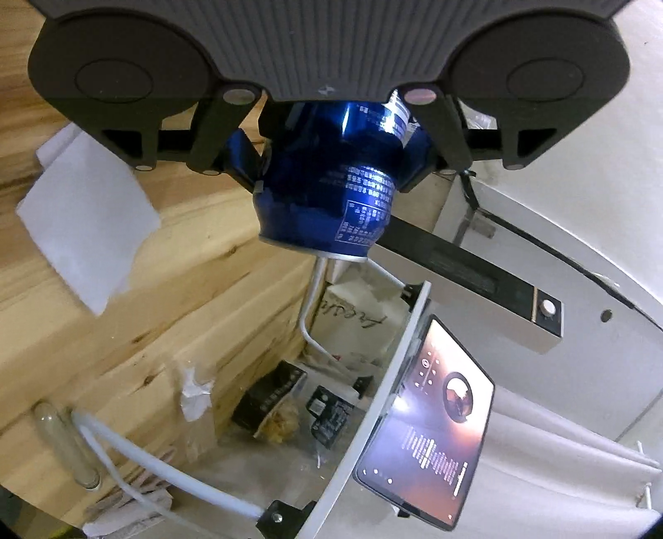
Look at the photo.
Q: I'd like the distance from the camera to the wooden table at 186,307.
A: 11.0 inches, roughly.
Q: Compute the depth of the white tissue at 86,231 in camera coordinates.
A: About 5.6 inches.
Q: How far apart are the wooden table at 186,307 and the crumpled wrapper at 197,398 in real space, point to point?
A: Roughly 5.3 inches in a straight line.
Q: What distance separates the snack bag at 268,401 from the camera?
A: About 21.9 inches from the camera.
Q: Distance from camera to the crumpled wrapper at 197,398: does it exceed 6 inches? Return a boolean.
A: True
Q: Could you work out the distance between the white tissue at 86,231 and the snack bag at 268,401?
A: Just about 20.2 inches.
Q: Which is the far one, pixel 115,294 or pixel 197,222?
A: Pixel 197,222 is more distant.
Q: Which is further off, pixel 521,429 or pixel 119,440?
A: Pixel 521,429 lies farther out.
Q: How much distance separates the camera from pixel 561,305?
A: Depth: 21.8 inches.
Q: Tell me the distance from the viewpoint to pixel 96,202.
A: The camera is 5.6 inches from pixel 96,202.
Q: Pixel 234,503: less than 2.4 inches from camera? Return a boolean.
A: False
